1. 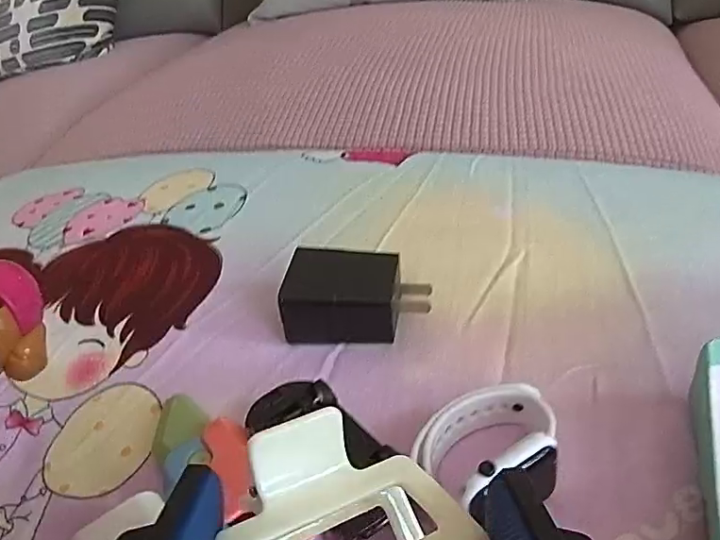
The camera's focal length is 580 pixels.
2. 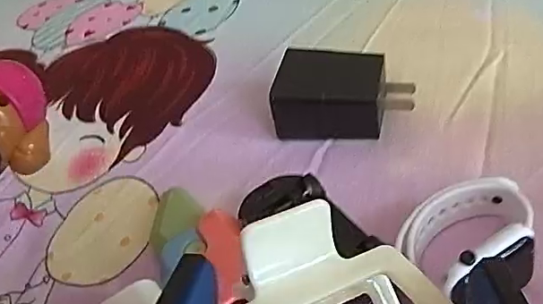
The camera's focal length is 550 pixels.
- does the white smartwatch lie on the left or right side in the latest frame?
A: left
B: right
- B
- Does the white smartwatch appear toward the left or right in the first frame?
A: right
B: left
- A
